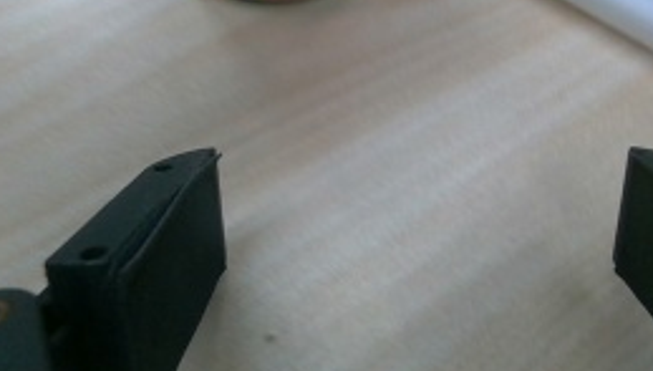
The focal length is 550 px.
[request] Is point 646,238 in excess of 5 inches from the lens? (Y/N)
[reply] N
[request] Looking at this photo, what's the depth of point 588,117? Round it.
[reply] around 13 centimeters
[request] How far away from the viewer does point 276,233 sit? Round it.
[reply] around 12 centimeters
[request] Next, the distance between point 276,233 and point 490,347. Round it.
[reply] around 5 centimeters
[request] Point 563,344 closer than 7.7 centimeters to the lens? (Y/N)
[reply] N
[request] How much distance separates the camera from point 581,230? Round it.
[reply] around 11 centimeters
